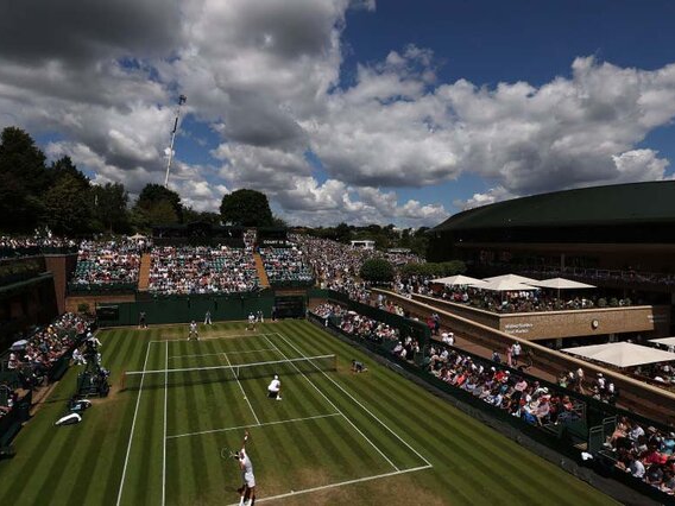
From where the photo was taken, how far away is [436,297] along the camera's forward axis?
3632 centimetres

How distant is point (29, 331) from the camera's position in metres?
29.5

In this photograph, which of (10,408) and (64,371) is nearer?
(10,408)

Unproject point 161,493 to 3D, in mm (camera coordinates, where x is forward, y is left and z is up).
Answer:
(12806, 5322, -7242)

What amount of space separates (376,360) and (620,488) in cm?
1539

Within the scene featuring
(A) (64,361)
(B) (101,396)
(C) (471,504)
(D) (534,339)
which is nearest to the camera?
(C) (471,504)

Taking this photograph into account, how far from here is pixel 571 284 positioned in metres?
32.4

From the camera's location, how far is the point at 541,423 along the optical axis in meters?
16.9

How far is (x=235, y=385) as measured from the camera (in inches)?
898

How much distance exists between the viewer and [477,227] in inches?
2094

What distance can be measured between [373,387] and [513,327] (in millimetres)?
11275

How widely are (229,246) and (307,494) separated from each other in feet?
137

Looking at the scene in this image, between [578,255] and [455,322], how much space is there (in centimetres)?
1956

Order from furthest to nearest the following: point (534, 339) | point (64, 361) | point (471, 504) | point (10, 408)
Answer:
point (534, 339) → point (64, 361) → point (10, 408) → point (471, 504)

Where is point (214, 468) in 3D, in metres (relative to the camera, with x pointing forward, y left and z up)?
(14.43, 4.16, -7.26)

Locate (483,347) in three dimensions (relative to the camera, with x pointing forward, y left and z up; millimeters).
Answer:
(28329, -9233, -6034)

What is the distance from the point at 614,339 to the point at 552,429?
838 inches

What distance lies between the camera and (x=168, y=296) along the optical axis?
3854 centimetres

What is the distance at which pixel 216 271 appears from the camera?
46.0 meters

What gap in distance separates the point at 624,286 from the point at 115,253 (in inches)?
1849

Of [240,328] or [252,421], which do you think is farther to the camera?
[240,328]

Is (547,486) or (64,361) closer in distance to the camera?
(547,486)

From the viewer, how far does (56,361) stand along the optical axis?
22937 mm
